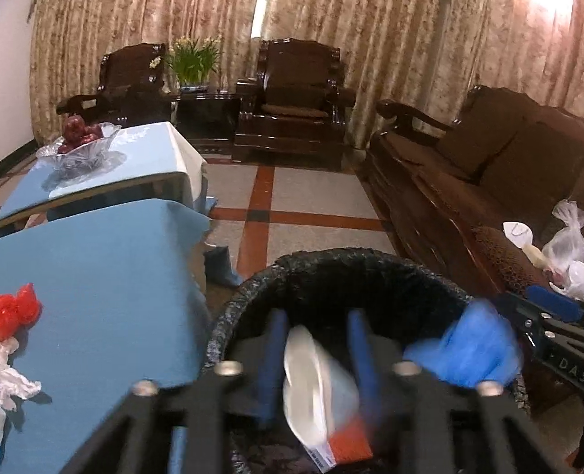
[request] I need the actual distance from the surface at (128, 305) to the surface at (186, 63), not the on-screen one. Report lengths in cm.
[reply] Best guess: 205.0cm.
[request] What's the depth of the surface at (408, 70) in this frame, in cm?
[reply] Looks like 219.2cm.
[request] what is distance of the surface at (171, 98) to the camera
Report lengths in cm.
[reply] Maybe 186.0cm.
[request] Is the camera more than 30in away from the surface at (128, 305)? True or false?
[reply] false
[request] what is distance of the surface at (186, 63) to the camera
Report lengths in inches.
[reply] Its depth is about 66.0in.
